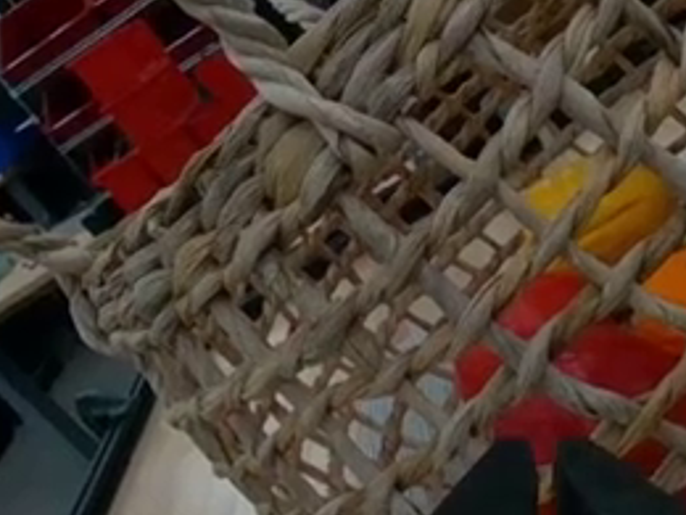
How far away from the viewer does the point at <418, 141> sit in centimeters? Just the number.

19

For my depth test, please say which of the point at <141, 442> and the point at <489, 291> is the farther object.

point at <141, 442>

Give the range difference of the point at <159, 96> relative to the point at <296, 413>. Use centimeters. Just the number.

210

Give me the depth of the point at <584, 172>. Use centimeters. Just the number.

19

Estimate the camera's range to the point at <460, 162>. Use centimeters. Just the number.

19

Give an estimate of the distance between the point at <159, 96> and the point at <489, 291>. Use centimeters. Just the number.

222

Please determine how far apart the point at <141, 442> and the point at <584, 172> are. Use centimeters. Just the number.

59

distance from the point at <460, 162> to the point at <418, 141> in centimeters? Just the number.

1

